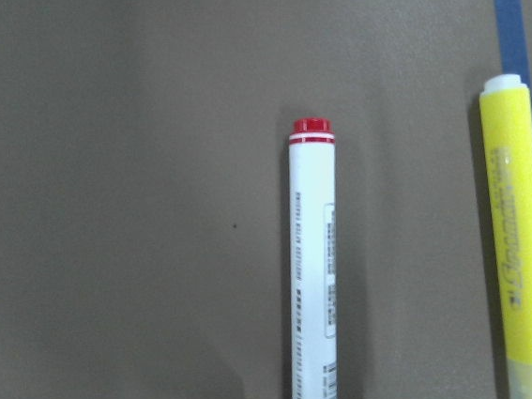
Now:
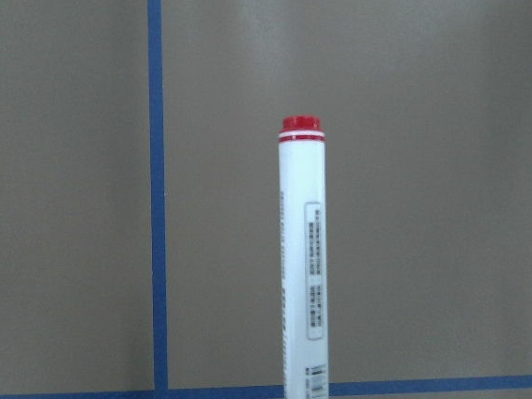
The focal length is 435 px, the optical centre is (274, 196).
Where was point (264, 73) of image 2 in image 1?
out of view
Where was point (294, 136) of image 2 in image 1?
moved
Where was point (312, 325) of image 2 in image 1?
moved
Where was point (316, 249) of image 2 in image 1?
moved
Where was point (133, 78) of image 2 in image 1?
out of view
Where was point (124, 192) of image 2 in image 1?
out of view
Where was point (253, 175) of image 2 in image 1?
out of view
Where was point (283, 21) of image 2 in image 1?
out of view
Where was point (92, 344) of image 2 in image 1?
out of view
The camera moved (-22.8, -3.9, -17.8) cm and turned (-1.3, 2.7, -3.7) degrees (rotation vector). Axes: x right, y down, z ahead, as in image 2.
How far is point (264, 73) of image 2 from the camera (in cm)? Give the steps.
Match in image 1: out of view, so can't triangulate
Depth ~ 32.9 cm
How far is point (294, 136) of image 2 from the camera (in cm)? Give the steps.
Match in image 1: it moved, so can't triangulate
Depth ~ 13.3 cm
